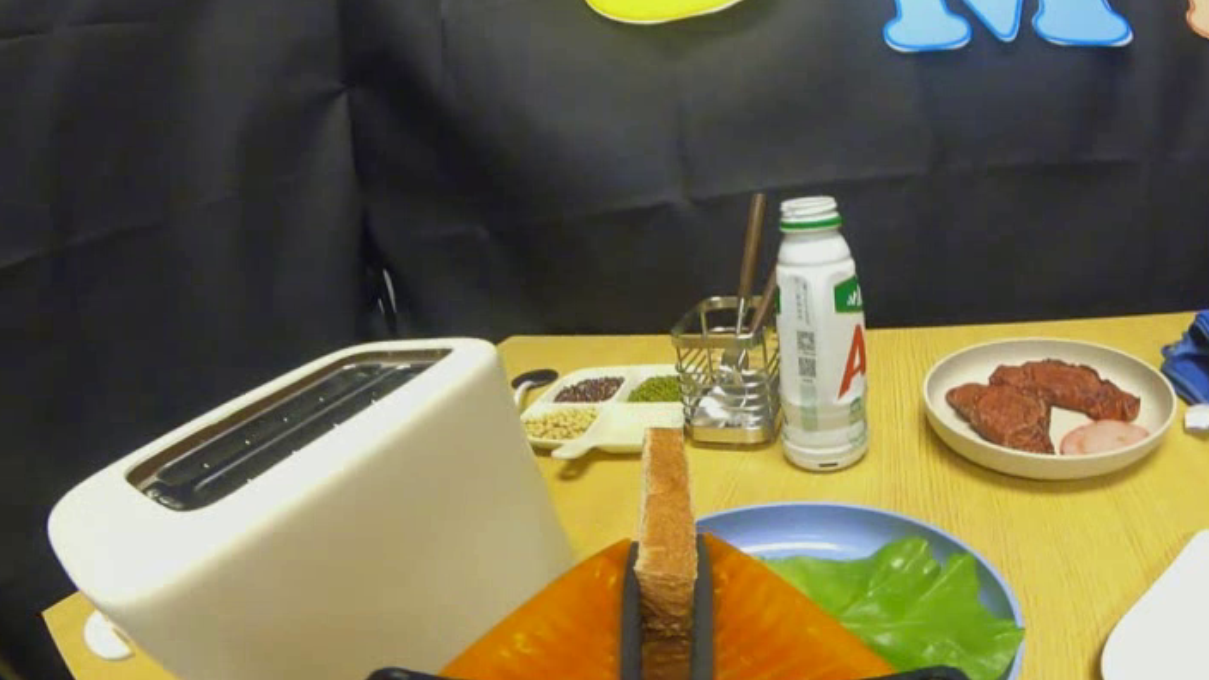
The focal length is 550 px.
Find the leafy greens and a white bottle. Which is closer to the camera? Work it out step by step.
Leafy greens: pixel (907, 601), depth: about 20.2 cm
White bottle: pixel (821, 342), depth: about 33.7 cm
Depths: 20.2 < 33.7
Closer to the camera: leafy greens
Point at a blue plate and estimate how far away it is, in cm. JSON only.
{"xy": [821, 528], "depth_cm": 28.2}
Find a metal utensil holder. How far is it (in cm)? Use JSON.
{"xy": [727, 368], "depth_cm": 42.0}
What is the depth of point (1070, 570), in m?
0.205
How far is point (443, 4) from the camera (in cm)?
73.1
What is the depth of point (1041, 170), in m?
0.567
